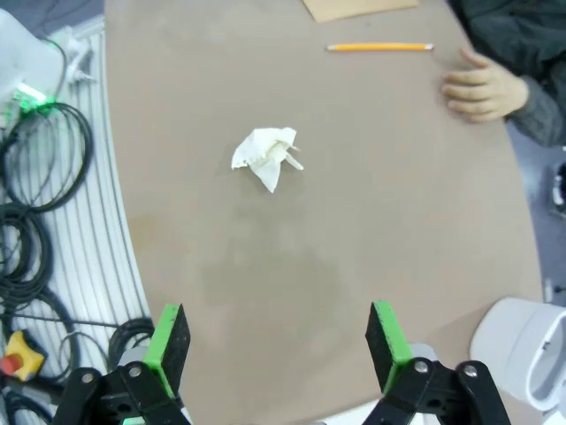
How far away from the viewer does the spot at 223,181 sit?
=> ~39.5 centimeters
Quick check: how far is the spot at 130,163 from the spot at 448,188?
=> ~43.8 centimeters
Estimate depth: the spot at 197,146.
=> ~39.5 centimeters
